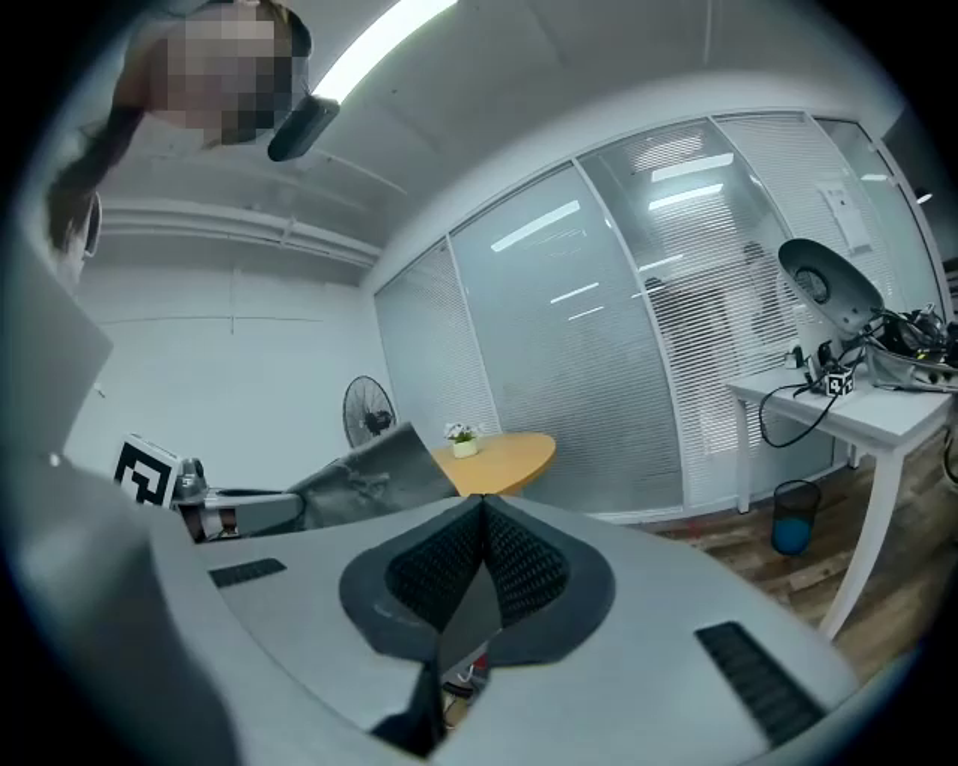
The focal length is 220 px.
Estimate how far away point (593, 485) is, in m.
1.274
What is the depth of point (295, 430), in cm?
149.5
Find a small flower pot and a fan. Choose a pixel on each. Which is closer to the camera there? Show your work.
Small flower pot: at (460, 448), depth ~ 109.7 cm
Fan: at (367, 407), depth ~ 180.6 cm
Comparison: 109.7 < 180.6
Closer: small flower pot
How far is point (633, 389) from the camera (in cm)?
110.6
